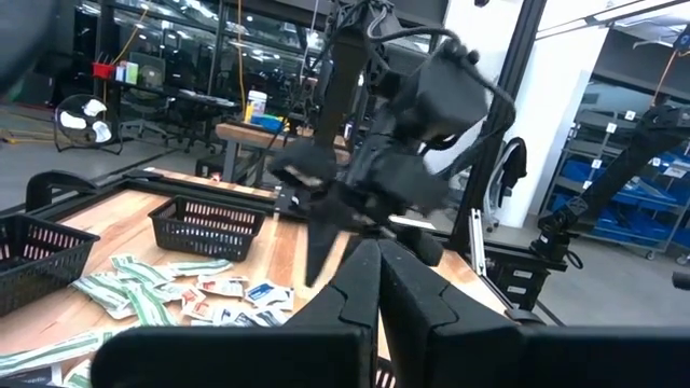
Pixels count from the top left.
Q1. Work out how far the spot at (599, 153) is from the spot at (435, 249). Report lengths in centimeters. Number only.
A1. 429.8

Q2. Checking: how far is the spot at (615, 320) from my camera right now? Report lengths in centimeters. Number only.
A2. 248.4

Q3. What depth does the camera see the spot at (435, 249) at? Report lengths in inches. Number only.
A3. 13.8

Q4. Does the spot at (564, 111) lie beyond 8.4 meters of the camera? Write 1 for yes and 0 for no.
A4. 0

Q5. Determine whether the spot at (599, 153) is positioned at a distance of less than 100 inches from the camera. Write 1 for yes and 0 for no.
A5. 0

